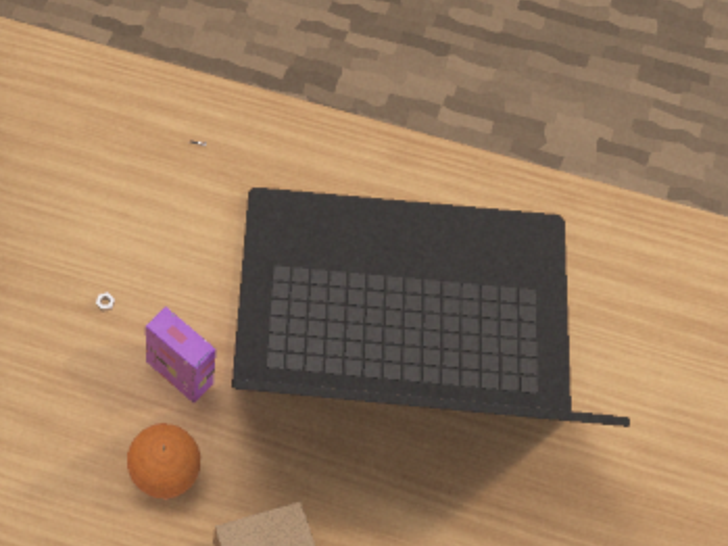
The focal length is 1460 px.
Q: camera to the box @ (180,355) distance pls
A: 1.34 m
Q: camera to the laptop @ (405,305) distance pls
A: 1.48 m
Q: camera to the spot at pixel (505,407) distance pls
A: 1.24 m
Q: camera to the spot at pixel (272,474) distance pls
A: 1.40 m
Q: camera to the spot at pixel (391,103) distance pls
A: 2.71 m
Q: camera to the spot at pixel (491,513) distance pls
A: 1.41 m
